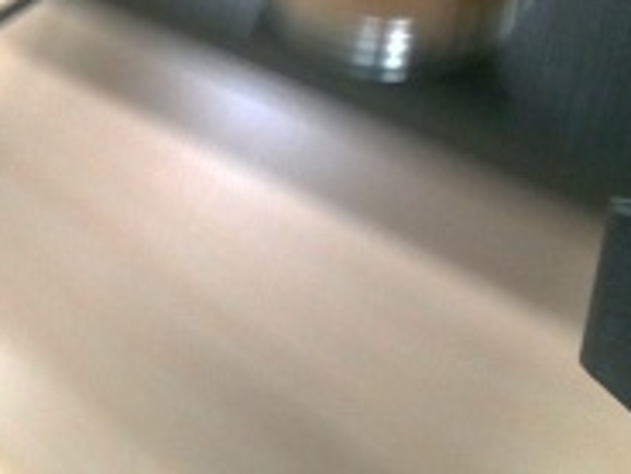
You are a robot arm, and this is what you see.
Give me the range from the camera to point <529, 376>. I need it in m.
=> about 0.306 m
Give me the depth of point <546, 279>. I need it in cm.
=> about 34.4 cm
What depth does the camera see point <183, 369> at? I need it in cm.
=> about 28.7 cm
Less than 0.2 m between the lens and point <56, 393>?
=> nope
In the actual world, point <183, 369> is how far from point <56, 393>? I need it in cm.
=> about 4.9 cm
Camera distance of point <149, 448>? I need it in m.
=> about 0.263 m
